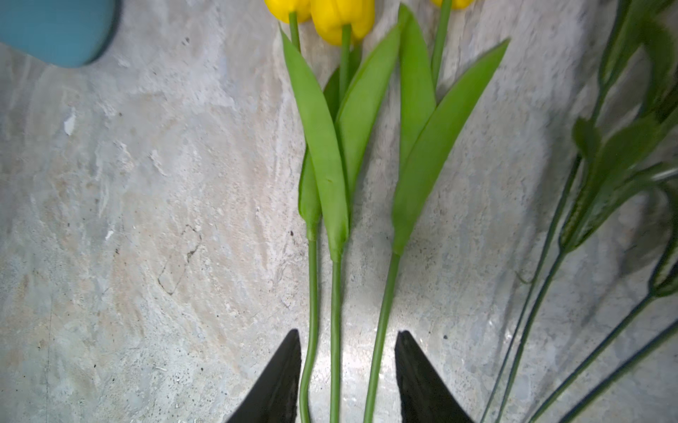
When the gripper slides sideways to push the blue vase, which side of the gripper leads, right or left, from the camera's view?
Left
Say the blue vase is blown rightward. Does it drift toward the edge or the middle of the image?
The middle
